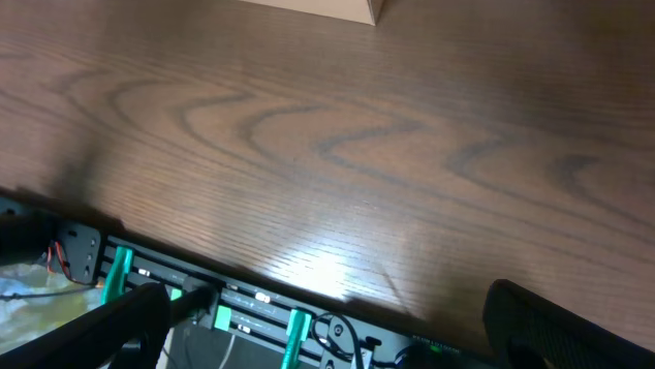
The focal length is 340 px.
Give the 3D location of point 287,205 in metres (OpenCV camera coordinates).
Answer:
(-0.045, 0.023, 0.376)

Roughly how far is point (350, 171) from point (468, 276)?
15.7cm

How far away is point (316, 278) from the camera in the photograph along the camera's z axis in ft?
1.20

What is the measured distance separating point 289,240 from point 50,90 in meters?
0.41

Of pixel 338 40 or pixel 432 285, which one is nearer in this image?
pixel 432 285

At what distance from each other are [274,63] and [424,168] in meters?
0.21

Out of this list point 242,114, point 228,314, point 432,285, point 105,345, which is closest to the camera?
point 105,345

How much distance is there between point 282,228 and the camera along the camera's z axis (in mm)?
377

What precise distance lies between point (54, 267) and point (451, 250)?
0.47 metres

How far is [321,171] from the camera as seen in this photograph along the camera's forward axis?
368 millimetres

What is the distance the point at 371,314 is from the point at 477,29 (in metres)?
0.31

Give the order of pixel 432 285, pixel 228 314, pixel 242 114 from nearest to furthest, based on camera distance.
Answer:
pixel 432 285 < pixel 228 314 < pixel 242 114

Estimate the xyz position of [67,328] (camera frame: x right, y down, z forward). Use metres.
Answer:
(-0.051, 0.028, 0.065)

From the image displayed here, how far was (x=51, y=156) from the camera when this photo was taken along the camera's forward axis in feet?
1.52

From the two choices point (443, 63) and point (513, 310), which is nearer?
point (513, 310)

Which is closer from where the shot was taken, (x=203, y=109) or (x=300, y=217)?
(x=300, y=217)

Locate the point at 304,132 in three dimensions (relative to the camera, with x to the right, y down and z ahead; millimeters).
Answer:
(-26, -58, 374)

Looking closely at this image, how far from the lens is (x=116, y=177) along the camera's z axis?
43.5 centimetres

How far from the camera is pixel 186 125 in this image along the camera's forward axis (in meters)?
0.41

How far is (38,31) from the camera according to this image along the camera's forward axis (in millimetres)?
477

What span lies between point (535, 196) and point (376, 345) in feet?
0.68

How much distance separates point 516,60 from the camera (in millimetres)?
325

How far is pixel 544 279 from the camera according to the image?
313 millimetres
